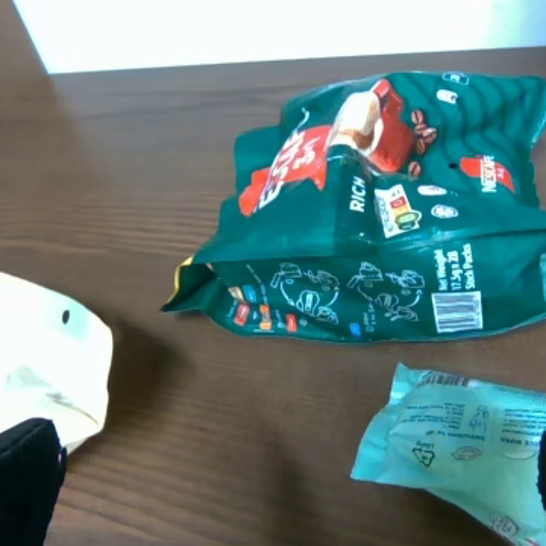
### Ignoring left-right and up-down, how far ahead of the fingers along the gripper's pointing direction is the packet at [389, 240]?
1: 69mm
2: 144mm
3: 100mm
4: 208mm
2

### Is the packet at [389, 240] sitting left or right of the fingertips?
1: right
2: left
1

